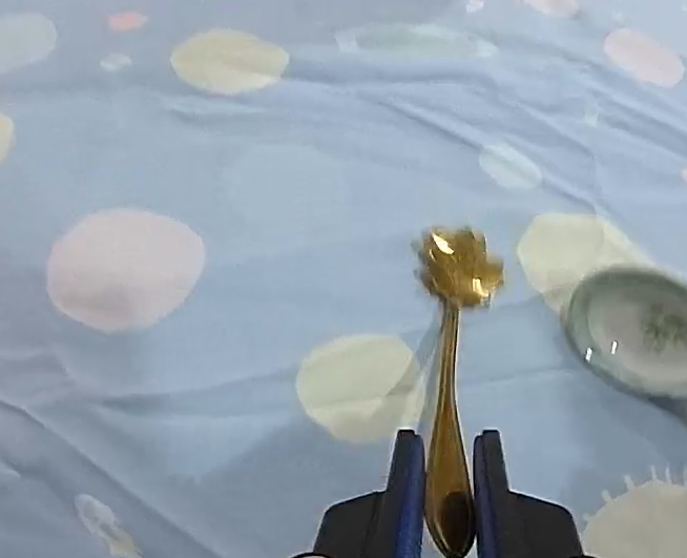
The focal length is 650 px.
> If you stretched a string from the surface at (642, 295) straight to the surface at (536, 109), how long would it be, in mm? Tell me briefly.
Straight line: 108mm.
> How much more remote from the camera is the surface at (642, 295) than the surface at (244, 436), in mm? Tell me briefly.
Roughly 26mm farther from the camera.
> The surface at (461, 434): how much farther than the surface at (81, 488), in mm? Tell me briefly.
The surface at (461, 434) is 22mm farther back.
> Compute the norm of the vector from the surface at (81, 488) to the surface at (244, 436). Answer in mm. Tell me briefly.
That's roughly 44mm.
